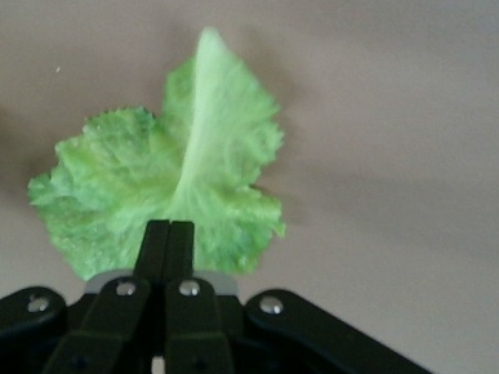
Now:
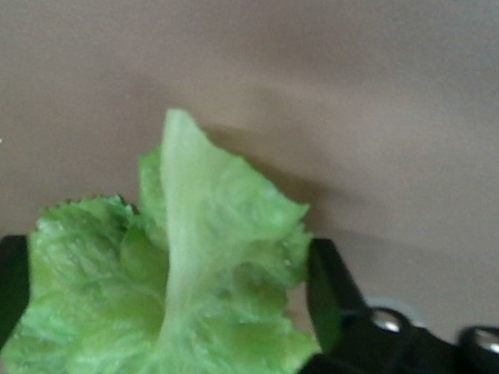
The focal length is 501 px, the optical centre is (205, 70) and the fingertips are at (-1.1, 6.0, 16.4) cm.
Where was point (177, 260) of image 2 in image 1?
[196, 131]
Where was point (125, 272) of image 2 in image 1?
[147, 158]
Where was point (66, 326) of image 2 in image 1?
[107, 194]
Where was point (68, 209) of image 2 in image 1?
[106, 117]
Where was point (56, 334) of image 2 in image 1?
[99, 201]
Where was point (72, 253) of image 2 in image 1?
[108, 148]
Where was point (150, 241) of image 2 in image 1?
[168, 134]
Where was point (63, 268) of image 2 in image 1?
[102, 158]
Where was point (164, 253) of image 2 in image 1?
[179, 139]
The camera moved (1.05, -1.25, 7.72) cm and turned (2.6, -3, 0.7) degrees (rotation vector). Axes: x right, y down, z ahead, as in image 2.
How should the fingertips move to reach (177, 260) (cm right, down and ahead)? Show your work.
Same point in image 1: (196, 131)
Lens distortion: small
Corrected for the turn = (196, 131) rotated by (-2.6, 3, -0.7) degrees = (223, 154)
Parallax in y = 154 - 260 = -106 px
Pixels from centre = 154 - 70 = 84 px
Depth = (focal length * move down - pixels from centre * move ahead) / parallax = (501 * (-1.25) - 84 * 7.72) / (-106) = (-626.25 - 648.48) / (-106) = -1274.73 / (-106) = 12.0 cm
Right of the camera = (x - centre x) * depth / focal length = (177 - 205) * 12.0 / 501 = -0.7 cm
Down from the camera = (y - centre y) * depth / focal length = (260 - 70) * 12.0 / 501 = 4.6 cm
From the fingertips = (right, down, depth) - fingertips = (-0.7, 4.6, 12.0) - (-1.1, 6.0, 16.4) = (0.4, -1.4, -4.4) cm
Between the fingers? no
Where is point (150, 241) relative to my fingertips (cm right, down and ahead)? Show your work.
Same point in image 1: (168, 134)
Lens distortion: small
Corrected for the turn = (168, 134) rotated by (-2.6, 3, -0.7) degrees = (195, 157)
Parallax in y = 157 - 241 = -84 px
Pixels from centre = 157 - 70 = 87 px
Depth = (focal length * move down - pixels from centre * move ahead) / parallax = (501 * (-1.25) - 87 * 7.72) / (-84) = (-626.25 - 671.64) / (-84) = -1297.89 / (-84) = 15.5 cm
Right of the camera = (x - centre x) * depth / focal length = (150 - 205) * 15.5 / 501 = -1.7 cm
Down from the camera = (y - centre y) * depth / focal length = (241 - 70) * 15.5 / 501 = 5.3 cm
From the fingertips = (right, down, depth) - fingertips = (-1.7, 5.3, 15.5) - (-1.1, 6.0, 16.4) = (-0.6, -0.7, -0.9) cm
Between the fingers? yes
